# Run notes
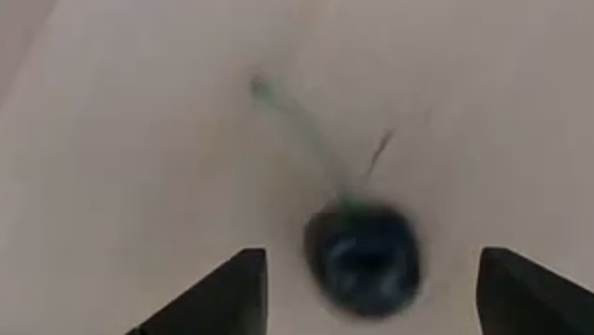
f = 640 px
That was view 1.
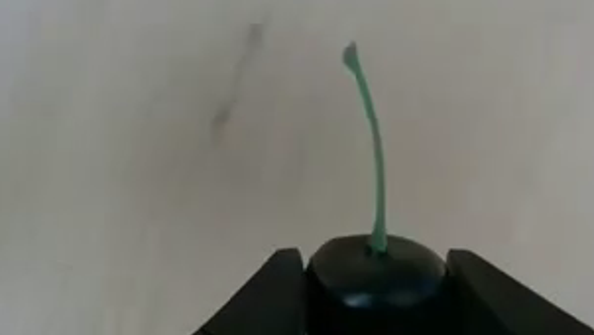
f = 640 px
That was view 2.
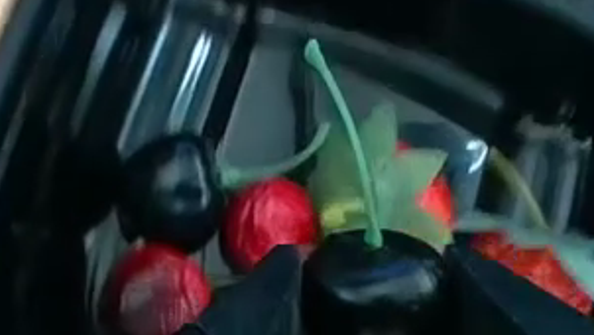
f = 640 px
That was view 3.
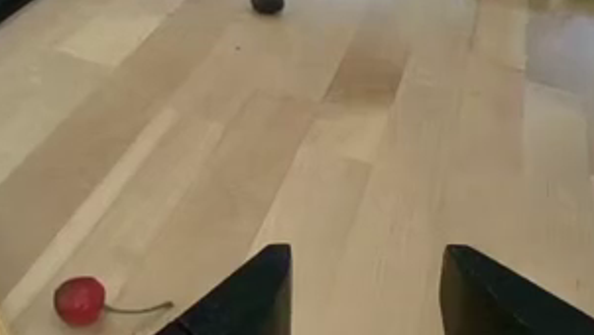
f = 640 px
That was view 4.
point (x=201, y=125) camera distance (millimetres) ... 408
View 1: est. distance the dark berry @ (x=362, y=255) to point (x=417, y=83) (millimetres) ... 39
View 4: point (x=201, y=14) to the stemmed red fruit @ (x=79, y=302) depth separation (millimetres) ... 235
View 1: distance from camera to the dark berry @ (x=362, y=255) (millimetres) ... 129
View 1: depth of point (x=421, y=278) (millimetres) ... 145
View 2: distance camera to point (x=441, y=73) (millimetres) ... 127
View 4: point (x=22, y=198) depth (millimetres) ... 341
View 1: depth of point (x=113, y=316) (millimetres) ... 141
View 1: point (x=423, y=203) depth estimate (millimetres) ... 143
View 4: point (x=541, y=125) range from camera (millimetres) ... 462
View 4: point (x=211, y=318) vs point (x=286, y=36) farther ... point (x=286, y=36)
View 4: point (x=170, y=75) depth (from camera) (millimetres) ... 445
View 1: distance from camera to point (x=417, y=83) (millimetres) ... 139
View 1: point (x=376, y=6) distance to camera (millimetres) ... 135
